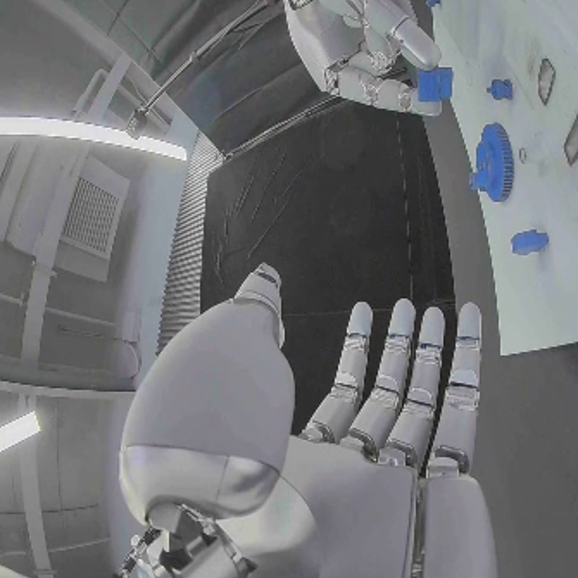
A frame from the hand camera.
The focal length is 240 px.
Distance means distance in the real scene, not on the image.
Euclidean the spot at pixel 233,113–the spot at pixel 416,226	1145 mm
depth at the spot at pixel 340,149	942 mm
which nearer the spot at pixel 416,226 vs the spot at pixel 252,163	the spot at pixel 416,226
nearer to lens (the spot at pixel 233,113 / the spot at pixel 435,142)	the spot at pixel 435,142
3D distance between the spot at pixel 252,163 and the spot at pixel 382,171	779 mm
